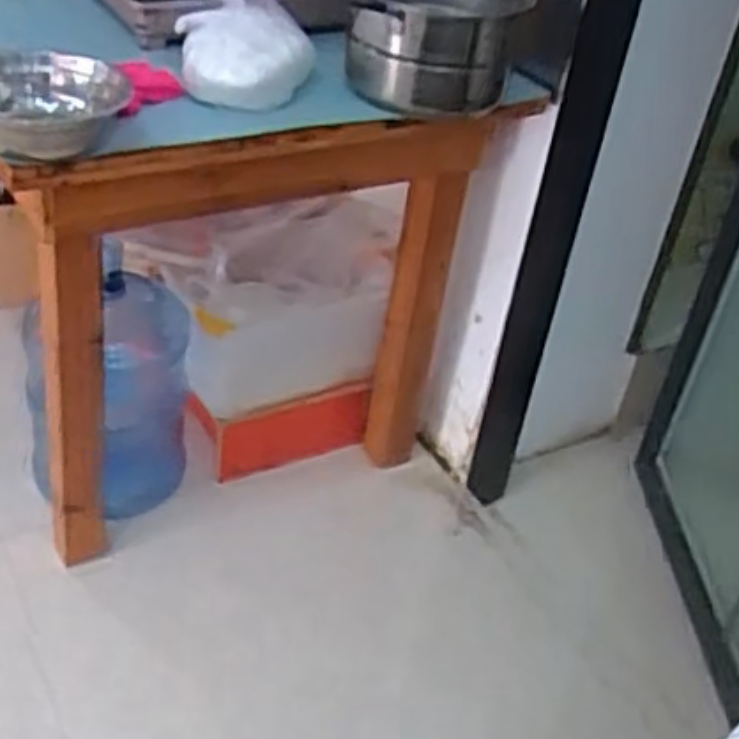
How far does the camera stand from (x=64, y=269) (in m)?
1.389

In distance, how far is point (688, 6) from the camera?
1.589 meters

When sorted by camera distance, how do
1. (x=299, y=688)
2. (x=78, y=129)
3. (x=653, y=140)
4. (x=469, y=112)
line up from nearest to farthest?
(x=78, y=129), (x=469, y=112), (x=299, y=688), (x=653, y=140)

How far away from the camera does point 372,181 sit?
1.533m

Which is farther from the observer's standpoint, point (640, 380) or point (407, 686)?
point (640, 380)

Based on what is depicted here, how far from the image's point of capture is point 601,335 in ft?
6.759

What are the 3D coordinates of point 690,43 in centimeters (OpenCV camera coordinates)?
(51.6, -52.5, 165.4)

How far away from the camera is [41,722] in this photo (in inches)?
58.51

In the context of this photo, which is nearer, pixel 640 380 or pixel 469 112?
pixel 469 112

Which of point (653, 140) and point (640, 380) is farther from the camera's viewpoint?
point (640, 380)

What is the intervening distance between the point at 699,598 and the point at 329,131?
115.5cm

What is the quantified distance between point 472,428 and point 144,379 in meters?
0.639

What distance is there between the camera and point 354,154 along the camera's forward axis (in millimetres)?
1446

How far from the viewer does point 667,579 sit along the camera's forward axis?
177.2 centimetres

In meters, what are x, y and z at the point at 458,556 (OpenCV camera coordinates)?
(0.161, 0.337, 1.878)

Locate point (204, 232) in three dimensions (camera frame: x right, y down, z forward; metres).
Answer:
(-0.328, -0.272, 2.011)

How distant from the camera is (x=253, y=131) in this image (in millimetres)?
1392

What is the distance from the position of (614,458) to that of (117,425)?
0.985 metres

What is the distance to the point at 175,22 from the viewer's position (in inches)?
57.44

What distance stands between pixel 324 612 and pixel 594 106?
0.945 metres

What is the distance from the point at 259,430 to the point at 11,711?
64.5cm

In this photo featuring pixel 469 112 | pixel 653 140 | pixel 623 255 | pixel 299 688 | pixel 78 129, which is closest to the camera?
pixel 78 129

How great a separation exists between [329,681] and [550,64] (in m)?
1.022
